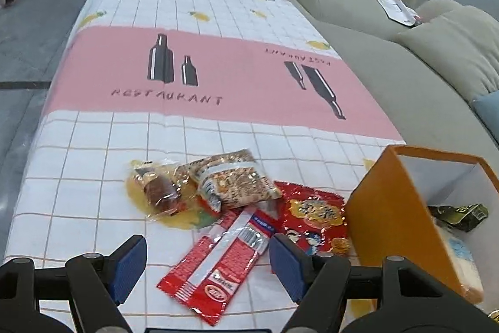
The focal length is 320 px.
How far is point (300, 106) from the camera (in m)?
0.509
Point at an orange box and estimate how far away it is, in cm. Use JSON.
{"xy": [390, 219], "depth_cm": 27.8}
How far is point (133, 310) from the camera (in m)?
0.248
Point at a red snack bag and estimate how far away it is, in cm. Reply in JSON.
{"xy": [312, 215], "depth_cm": 32.3}
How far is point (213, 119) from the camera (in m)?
0.440
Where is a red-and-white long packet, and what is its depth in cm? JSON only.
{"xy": [204, 282], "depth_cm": 27.0}
